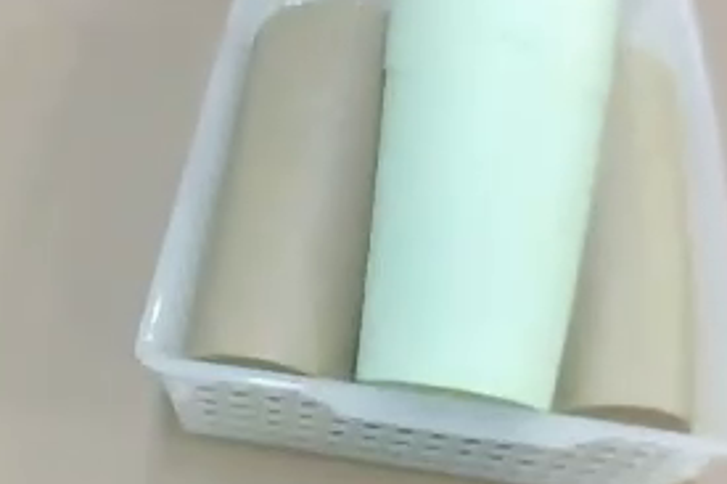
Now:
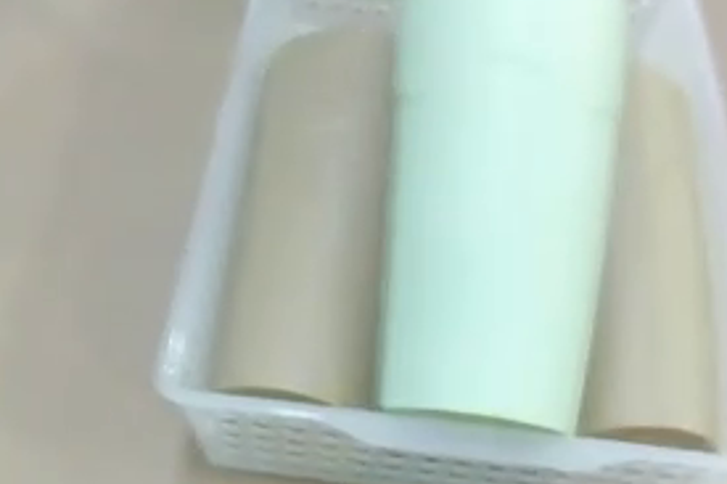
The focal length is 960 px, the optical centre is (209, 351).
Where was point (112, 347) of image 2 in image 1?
[90, 313]
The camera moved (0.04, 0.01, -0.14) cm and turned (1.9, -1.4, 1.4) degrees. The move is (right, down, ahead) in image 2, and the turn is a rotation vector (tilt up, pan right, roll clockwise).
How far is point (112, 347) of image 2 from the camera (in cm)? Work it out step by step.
In image 1: (90, 313)
Lens distortion: small
Without the rotation = (90, 313) rotated by (-1.9, 1.4, -1.4) degrees = (113, 348)
Parallax in x = 113 - 112 = 1 px, too small to triangulate
Depth: about 40.7 cm
